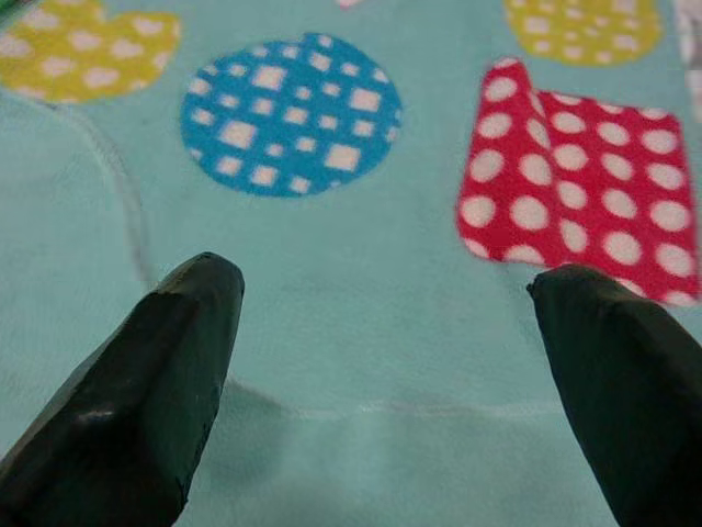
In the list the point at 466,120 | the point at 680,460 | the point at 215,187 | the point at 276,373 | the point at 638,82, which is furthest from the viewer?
the point at 638,82

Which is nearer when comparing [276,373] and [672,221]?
[276,373]

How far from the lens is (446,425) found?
0.180 metres

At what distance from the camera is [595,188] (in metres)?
0.256

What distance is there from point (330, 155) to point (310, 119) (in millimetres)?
32

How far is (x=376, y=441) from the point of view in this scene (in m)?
0.174

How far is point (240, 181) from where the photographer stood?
0.242 metres

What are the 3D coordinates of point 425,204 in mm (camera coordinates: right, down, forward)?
(39, -30, 240)

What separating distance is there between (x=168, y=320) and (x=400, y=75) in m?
0.268

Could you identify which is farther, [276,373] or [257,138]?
[257,138]

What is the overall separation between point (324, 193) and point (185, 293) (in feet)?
0.565

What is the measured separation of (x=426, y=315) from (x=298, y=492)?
0.300 ft

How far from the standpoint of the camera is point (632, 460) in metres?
0.068

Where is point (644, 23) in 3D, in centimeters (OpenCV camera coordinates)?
(22.8, -18.5, 34.5)

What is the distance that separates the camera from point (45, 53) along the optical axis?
0.944 ft

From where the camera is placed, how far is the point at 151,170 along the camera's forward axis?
0.242 m

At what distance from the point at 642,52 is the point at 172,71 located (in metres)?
0.333

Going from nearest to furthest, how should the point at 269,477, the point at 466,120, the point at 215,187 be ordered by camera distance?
1. the point at 269,477
2. the point at 215,187
3. the point at 466,120

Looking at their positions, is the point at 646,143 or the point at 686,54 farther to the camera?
the point at 686,54

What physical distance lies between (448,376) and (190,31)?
0.930 feet

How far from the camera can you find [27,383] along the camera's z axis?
0.178 meters

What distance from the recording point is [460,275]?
0.218 m

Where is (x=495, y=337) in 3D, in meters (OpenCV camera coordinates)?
(0.065, 0.035, 0.202)
